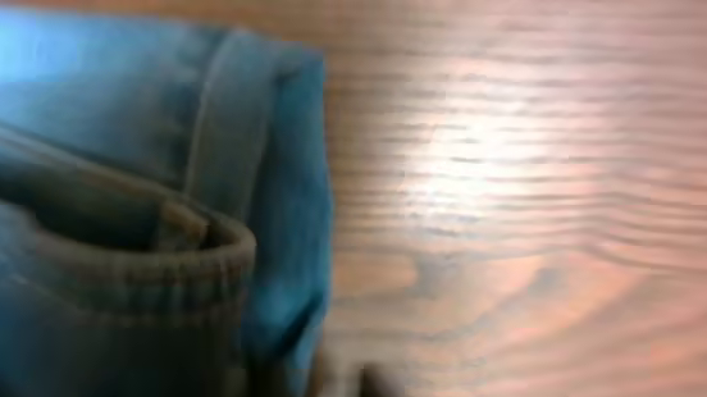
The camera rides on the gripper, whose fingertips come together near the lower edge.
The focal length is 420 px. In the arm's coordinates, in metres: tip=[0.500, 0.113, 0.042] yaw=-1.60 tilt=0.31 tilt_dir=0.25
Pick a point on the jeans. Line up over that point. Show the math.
Jeans: pixel (81, 243)
Spot straight below the gripper: (332, 312)
Error right in the picture: about -0.083 m
Error up in the picture: about 0.022 m
Picture right, in the arm's axes = (cos(yaw), sin(yaw)) = (cos(-1.60), sin(-1.60)) = (-0.029, -1.000)
Picture up, in the arm's axes = (-sin(yaw), cos(yaw)) = (1.000, -0.029)
Move = error right * picture right + error up * picture up = -0.083 * (-0.029, -1.000) + 0.022 * (1.000, -0.029) = (0.024, 0.082) m
Target = tip + move = (0.500, 0.113) + (0.024, 0.082) = (0.524, 0.195) m
Length of the move = sqrt(0.024^2 + 0.082^2) = 0.085 m
Lined up before the move (within 0.02 m)? 0.085 >= 0.02, so no
